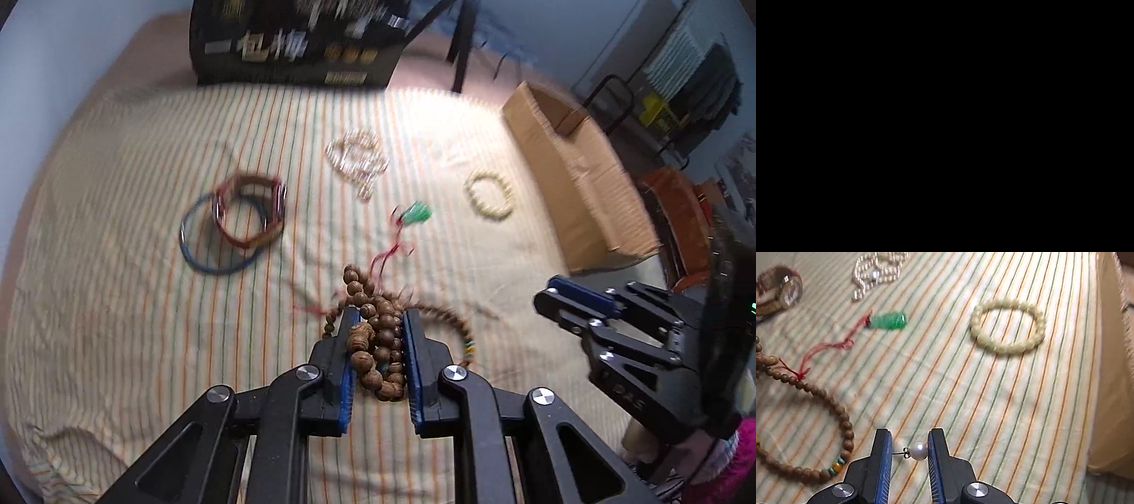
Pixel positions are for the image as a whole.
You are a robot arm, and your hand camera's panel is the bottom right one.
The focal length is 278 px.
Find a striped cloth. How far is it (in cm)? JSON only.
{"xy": [960, 408], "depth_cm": 17.3}
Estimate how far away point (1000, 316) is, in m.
0.211
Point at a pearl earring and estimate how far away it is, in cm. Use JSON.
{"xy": [918, 452], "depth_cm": 12.9}
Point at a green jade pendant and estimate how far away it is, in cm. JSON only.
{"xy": [889, 321], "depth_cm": 21.8}
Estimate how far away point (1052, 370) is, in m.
0.179
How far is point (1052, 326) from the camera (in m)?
0.199
